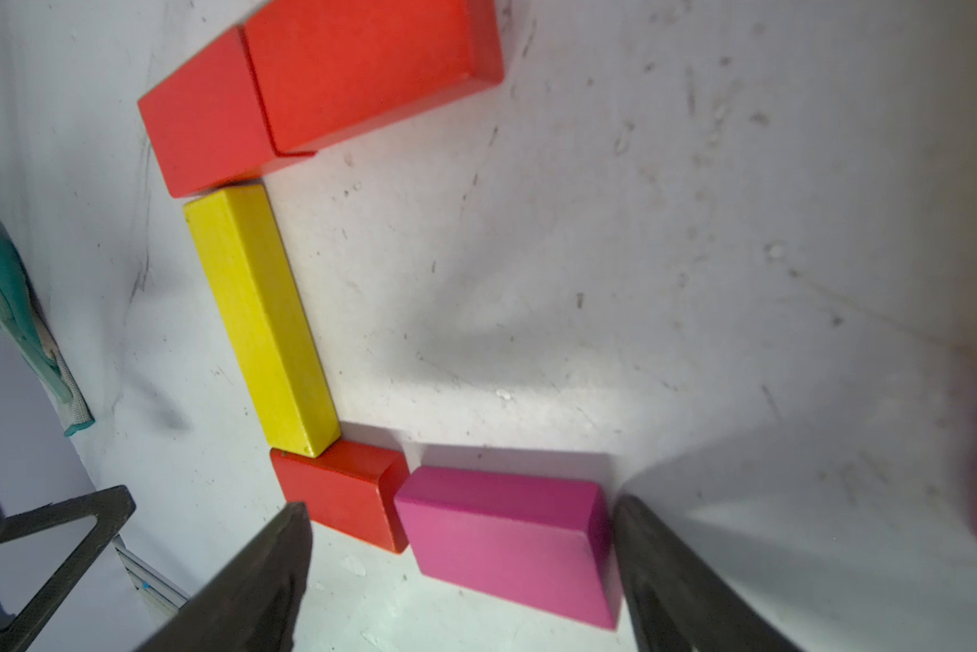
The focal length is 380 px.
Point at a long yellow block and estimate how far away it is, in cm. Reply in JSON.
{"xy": [231, 222], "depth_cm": 11.8}
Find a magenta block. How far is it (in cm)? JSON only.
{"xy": [505, 534], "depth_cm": 9.9}
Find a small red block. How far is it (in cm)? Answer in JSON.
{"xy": [204, 119], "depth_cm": 10.8}
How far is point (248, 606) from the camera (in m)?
0.07
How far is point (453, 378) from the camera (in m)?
0.11
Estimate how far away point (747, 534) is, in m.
0.08
